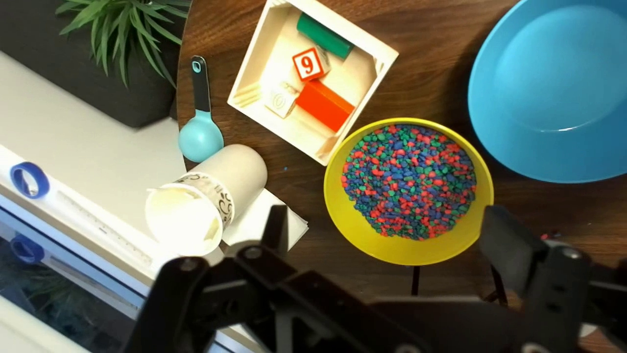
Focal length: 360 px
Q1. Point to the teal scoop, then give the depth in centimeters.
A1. (x=201, y=137), 47.6 centimetres

